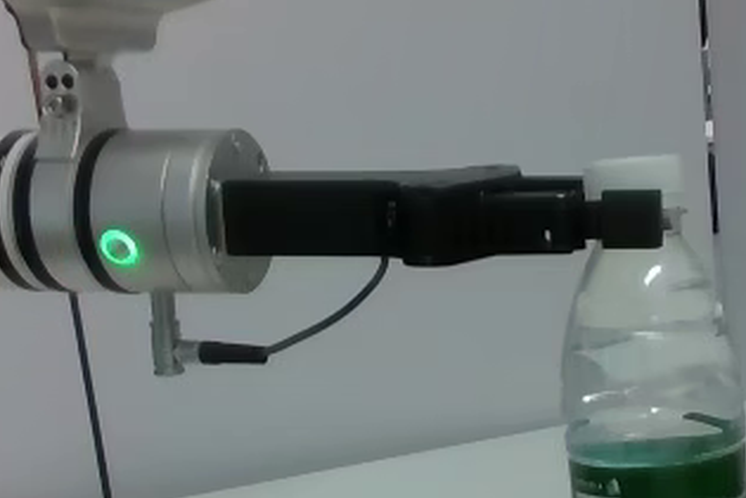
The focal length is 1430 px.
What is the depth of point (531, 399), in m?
0.931
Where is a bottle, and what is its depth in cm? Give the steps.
Location: (652, 404)
Opposite edges: (570, 458), (745, 443)
Span in pixels = √((745 − 570)² + (458 − 443)²) = 176 px
Real span ≈ 5.8 cm
Distance from the camera = focal length × real span / span in pixels = 1430 × 5.8 / 176 = 47.1 cm
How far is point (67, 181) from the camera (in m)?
0.496
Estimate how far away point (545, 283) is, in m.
0.918
